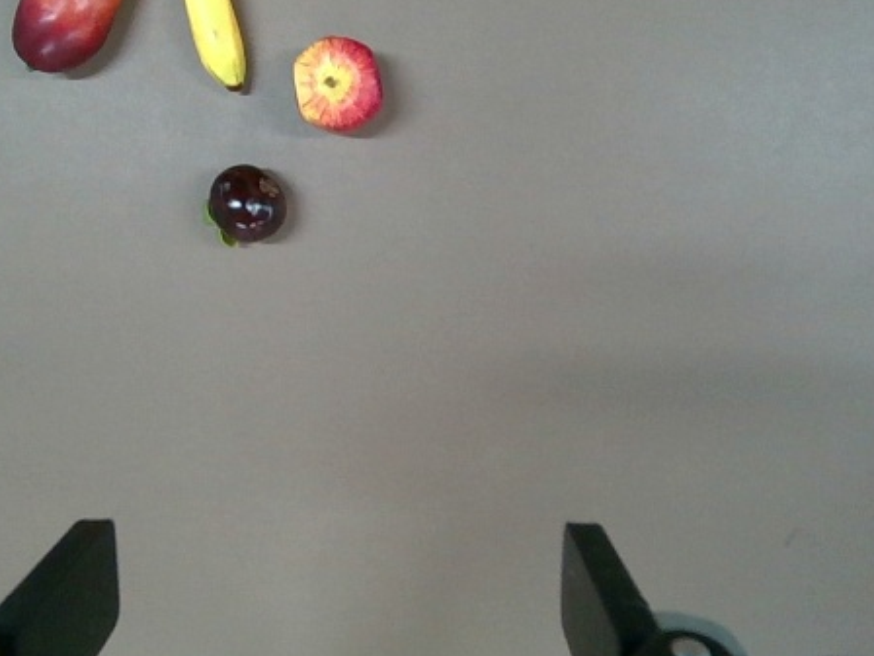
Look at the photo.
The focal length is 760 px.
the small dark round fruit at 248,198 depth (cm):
57.3
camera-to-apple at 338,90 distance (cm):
54.6
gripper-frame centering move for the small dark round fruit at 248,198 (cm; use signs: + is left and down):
(9.5, -8.5)
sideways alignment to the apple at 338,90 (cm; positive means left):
2.5
